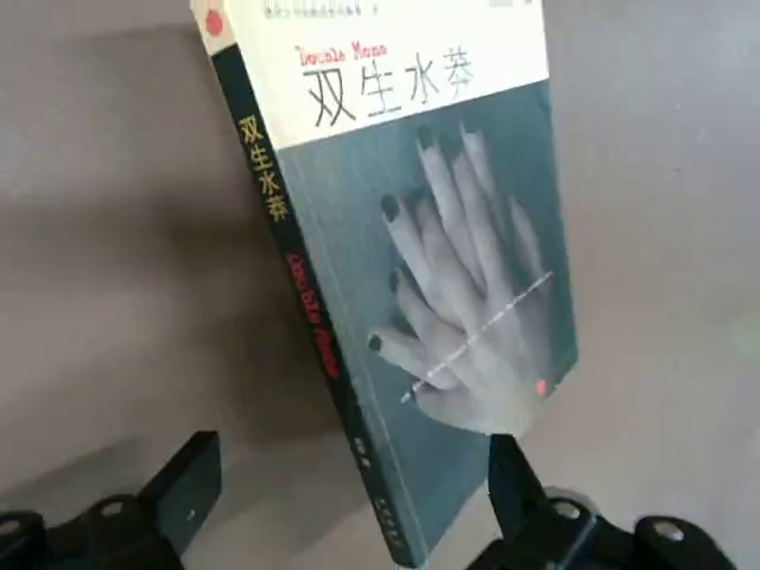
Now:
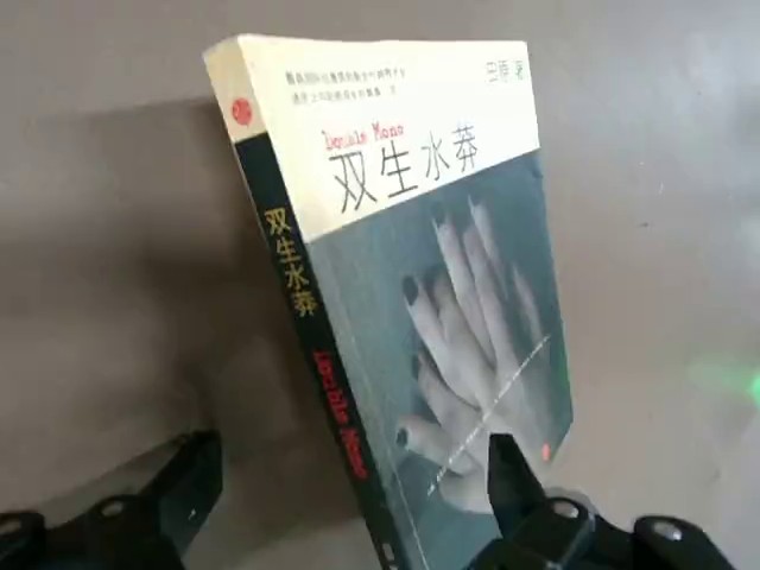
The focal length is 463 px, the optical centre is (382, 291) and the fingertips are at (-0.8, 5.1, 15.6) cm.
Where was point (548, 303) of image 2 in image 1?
[552, 240]
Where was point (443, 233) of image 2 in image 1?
[429, 157]
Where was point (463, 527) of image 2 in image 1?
[444, 440]
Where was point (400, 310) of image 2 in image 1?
[378, 227]
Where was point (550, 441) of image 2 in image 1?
[547, 376]
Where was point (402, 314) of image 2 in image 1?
[380, 231]
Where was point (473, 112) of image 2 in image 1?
[468, 36]
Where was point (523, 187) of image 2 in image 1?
[526, 119]
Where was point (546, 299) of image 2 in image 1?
[550, 236]
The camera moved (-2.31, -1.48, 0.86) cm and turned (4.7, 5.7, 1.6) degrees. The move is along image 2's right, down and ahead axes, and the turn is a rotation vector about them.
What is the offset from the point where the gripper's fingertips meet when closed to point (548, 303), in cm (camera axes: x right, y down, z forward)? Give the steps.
Same point in image 1: (552, 240)
Lens distortion: small
Corrected for the turn = (552, 240) rotated by (-4.7, -5.7, -1.6) degrees = (500, 275)
Shift in x = 500 - 548 = -48 px
Pixels from centre = 500 - 382 = 118 px
Depth = (focal length * move right - pixels from centre * move ahead) / shift = (463 * (-2.31) - 118 * 0.86) / (-48) = (-1069.53 - 101.48) / (-48) = -1171.01 / (-48) = 24.4 cm
Right of the camera = (x - centre x) * depth / focal length = (548 - 382) * 24.4 / 463 = 8.7 cm
Down from the camera = (y - centre y) * depth / focal length = (303 - 291) * 24.4 / 463 = 0.6 cm
Offset = (right, down, depth) - fingertips = (8.7, 0.6, 24.4) - (-0.8, 5.1, 15.6) = (9.5, -4.5, 8.8) cm
Between the fingers? no
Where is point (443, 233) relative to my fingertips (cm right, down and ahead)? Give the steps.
Same point in image 1: (429, 157)
Lens distortion: small
Corrected for the turn = (429, 157) rotated by (-4.7, -5.7, -1.6) degrees = (379, 197)
Shift in x = 379 - 443 = -64 px
Pixels from centre = 379 - 382 = -3 px
Depth = (focal length * move right - pixels from centre * move ahead) / shift = (463 * (-2.31) - (-3) * 0.86) / (-64) = (-1069.53 - (-2.58)) / (-64) = -1066.95 / (-64) = 16.7 cm
Right of the camera = (x - centre x) * depth / focal length = (443 - 382) * 16.7 / 463 = 2.2 cm
Down from the camera = (y - centre y) * depth / focal length = (233 - 291) * 16.7 / 463 = -2.1 cm
Offset = (right, down, depth) - fingertips = (2.2, -2.1, 16.7) - (-0.8, 5.1, 15.6) = (3.0, -7.2, 1.1) cm
Between the fingers? no
